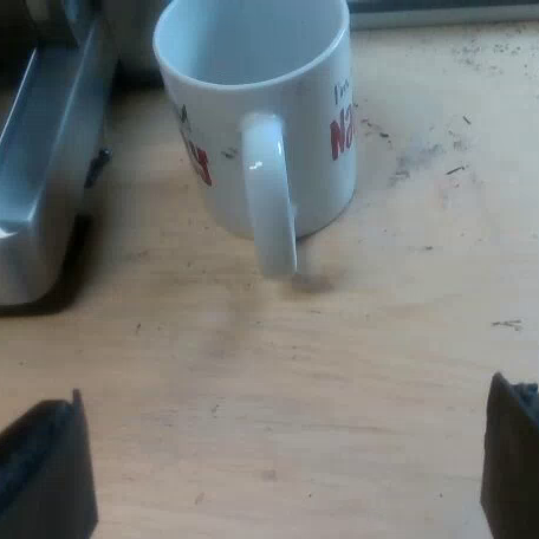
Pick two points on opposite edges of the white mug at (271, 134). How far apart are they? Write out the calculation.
Physical size ≈ 7.8 cm
Edges: (185, 141), (355, 129)
Size in pixels = sqrt((355 - 185)^2 + (141 - 129)^2) = 170 px
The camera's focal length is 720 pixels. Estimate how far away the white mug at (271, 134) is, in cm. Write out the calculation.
Depth = focal length * physical size / size in pixels = 720 * 7.8 / 170 = 33.0 cm
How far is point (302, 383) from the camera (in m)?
0.308
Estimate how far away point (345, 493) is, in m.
0.278
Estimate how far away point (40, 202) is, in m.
0.319
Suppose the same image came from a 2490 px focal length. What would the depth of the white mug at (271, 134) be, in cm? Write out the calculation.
Depth = focal length * physical size / size in pixels = 2490 * 7.8 / 170 = 114.2 cm
